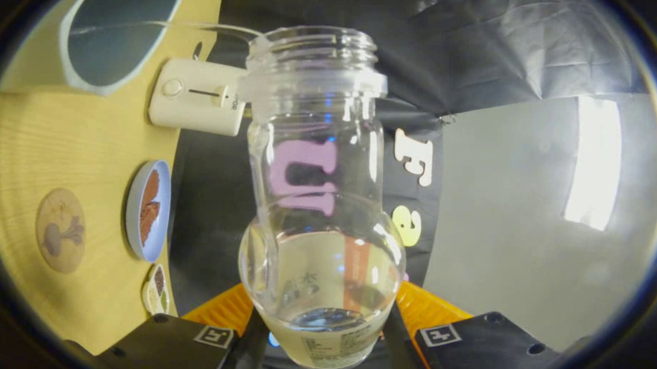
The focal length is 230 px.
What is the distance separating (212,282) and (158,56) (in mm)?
764

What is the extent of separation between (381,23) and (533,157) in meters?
1.30

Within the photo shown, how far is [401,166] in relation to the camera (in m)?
1.24

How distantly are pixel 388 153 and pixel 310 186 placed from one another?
118.8cm

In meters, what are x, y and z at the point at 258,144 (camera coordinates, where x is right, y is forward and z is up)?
(-0.022, 0.070, 0.014)

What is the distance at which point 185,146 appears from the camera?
70.3 centimetres

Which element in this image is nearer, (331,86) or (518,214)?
(331,86)

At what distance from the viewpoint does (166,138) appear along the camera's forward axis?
0.42 meters

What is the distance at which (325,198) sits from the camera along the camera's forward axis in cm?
7.2

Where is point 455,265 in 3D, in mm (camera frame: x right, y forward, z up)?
(898, 1403, -669)

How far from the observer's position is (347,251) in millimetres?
72

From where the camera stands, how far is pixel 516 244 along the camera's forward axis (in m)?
1.11

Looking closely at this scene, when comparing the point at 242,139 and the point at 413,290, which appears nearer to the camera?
the point at 413,290

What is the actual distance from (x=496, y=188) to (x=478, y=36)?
1.10 metres

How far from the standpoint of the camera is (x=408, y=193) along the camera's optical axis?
1.24m

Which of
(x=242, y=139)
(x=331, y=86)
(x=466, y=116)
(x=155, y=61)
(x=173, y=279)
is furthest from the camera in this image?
(x=466, y=116)

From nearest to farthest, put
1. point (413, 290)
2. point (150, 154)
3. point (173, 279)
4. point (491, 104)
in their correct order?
point (413, 290)
point (150, 154)
point (173, 279)
point (491, 104)

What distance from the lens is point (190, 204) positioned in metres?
0.69

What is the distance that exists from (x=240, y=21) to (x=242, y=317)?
82.3 centimetres

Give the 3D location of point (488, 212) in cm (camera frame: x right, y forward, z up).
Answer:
(104.9, 127.9, -21.5)

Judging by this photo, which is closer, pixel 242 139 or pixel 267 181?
pixel 267 181

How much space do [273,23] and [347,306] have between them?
2.685 ft

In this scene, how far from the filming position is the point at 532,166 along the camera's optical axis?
3.503 feet
